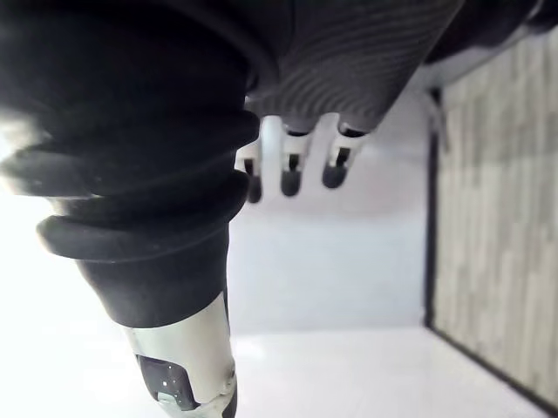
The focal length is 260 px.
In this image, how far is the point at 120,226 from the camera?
62 mm

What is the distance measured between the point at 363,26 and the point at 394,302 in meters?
1.043

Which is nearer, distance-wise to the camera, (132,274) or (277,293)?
(132,274)

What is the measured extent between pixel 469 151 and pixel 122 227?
40.64 inches

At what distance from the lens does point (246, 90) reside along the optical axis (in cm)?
7.3

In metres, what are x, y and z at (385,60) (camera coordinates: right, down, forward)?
(0.042, -0.059, 0.096)

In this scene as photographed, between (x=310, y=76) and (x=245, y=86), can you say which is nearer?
(x=245, y=86)

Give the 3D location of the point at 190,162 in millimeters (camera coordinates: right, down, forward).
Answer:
(-18, -13, 58)

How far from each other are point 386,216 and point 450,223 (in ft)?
0.678

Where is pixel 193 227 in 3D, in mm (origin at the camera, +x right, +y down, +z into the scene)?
(-20, 2, 66)

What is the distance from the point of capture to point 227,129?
0.064 metres

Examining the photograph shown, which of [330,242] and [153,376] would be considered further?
[330,242]

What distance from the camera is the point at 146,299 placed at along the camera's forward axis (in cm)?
8.0

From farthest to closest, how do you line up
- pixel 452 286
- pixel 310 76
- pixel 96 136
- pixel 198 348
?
pixel 452 286 > pixel 198 348 > pixel 310 76 > pixel 96 136

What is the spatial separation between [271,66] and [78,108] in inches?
1.87

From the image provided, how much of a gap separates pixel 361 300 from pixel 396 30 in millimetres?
984

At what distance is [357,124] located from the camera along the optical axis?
0.121 meters

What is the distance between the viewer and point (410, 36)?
7.7 cm

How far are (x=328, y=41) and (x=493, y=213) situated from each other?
91.0 cm

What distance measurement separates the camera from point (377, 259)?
3.110 ft

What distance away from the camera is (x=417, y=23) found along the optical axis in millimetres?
72

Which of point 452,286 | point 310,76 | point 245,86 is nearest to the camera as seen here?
point 245,86

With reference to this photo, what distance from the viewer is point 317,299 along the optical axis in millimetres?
938
